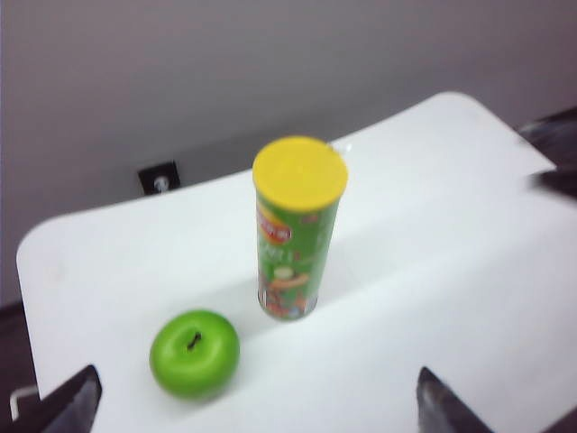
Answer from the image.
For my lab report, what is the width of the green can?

2.4 inches

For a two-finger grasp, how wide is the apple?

3.0 inches

